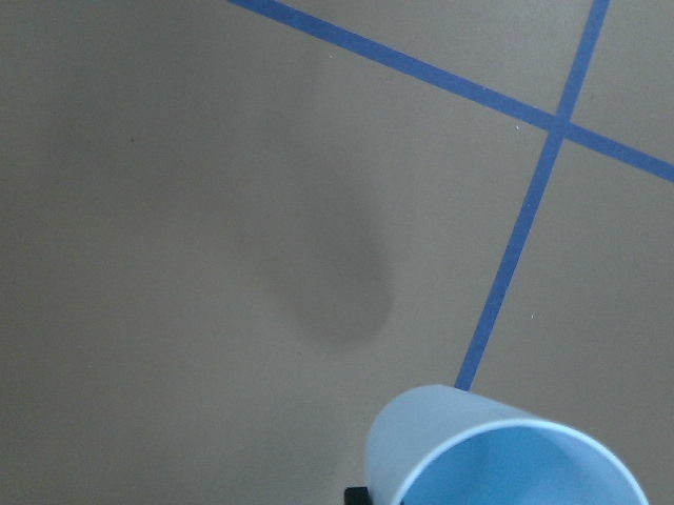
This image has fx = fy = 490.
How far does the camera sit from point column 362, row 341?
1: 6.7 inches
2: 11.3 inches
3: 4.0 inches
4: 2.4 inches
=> 2
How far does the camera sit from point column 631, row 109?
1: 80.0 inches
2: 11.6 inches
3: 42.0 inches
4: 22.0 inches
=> 2
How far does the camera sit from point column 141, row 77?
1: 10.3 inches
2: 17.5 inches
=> 1
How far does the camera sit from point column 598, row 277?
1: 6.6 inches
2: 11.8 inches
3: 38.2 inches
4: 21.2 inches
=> 2
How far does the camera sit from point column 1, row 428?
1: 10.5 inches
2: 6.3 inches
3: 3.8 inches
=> 1
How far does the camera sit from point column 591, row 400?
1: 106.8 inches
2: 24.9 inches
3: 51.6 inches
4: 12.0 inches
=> 4
